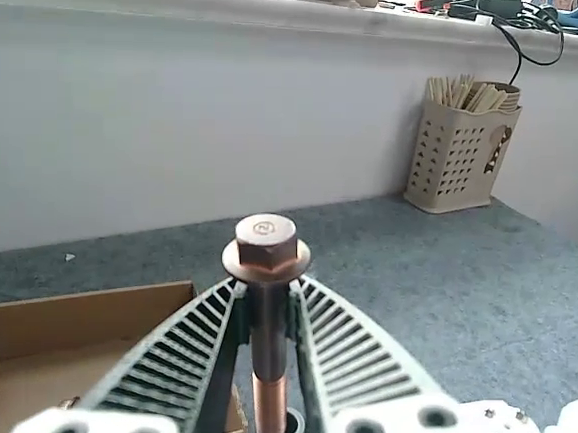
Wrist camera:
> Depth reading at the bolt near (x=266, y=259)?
0.115 metres
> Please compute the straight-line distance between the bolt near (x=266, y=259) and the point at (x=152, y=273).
0.379 metres
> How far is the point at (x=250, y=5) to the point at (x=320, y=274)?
0.289 metres
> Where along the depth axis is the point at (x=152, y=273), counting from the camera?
0.466 metres
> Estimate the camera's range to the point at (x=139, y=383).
0.088 metres
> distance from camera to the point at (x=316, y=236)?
0.580 metres
